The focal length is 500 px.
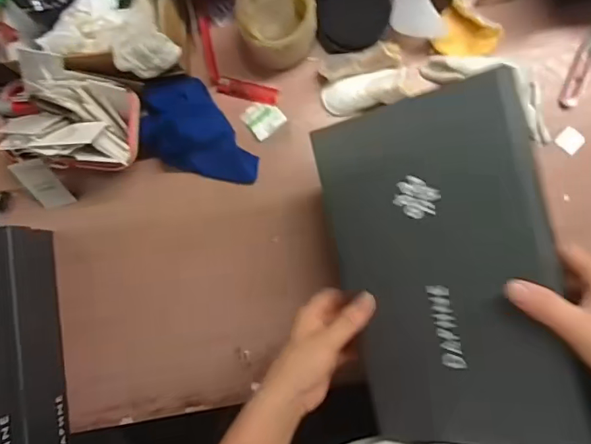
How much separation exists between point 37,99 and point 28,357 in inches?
11.31

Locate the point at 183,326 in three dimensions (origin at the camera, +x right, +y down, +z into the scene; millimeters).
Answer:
(-145, 135, 651)

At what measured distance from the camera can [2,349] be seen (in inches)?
20.82

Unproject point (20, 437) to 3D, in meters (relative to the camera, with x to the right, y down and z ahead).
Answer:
(-0.295, 0.231, 0.539)

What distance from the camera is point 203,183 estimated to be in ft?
2.114

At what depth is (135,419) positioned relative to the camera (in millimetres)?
636

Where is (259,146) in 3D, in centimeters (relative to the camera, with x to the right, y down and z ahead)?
(-4.6, -9.6, 63.7)

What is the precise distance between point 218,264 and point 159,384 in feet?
0.561

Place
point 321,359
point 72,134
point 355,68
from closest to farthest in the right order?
point 321,359 < point 72,134 < point 355,68

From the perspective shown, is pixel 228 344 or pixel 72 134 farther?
pixel 228 344

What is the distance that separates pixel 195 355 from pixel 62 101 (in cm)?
34.1

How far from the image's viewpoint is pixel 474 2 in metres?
0.599

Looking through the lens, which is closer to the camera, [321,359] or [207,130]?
[321,359]

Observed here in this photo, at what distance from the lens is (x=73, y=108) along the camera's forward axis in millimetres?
545

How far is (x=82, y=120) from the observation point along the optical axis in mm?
559

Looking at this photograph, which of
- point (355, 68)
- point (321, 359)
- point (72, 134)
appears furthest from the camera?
point (355, 68)

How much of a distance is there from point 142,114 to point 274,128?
16.6cm

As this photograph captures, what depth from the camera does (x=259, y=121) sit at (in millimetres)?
638

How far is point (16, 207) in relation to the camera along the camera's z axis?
64.9cm

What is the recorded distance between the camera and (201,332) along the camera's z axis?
64.6cm
